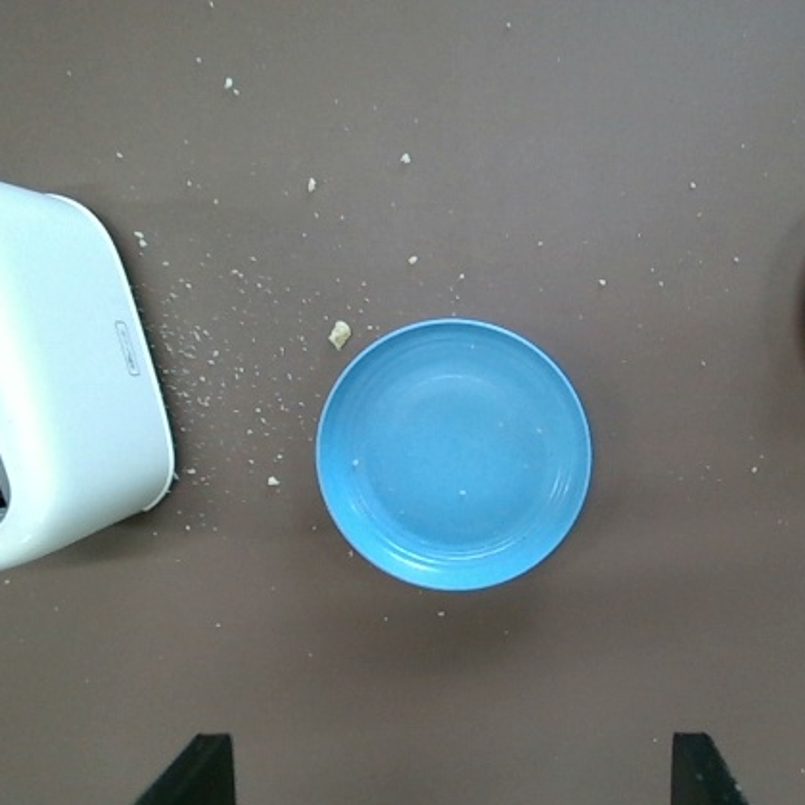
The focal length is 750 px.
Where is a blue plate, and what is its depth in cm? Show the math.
Position in the image: (451, 432)
Edges: (317, 455), (591, 455)
Apparent span = 591 − 317 = 274 px
Actual span ≈ 19.8 cm
Depth = focal length × actual span ÷ apparent span = 750 × 19.8 ÷ 274 = 54.2 cm
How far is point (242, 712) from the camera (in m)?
0.60
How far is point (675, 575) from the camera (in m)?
0.58
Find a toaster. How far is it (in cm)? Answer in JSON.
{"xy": [22, 384], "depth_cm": 39.7}
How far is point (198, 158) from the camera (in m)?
0.52
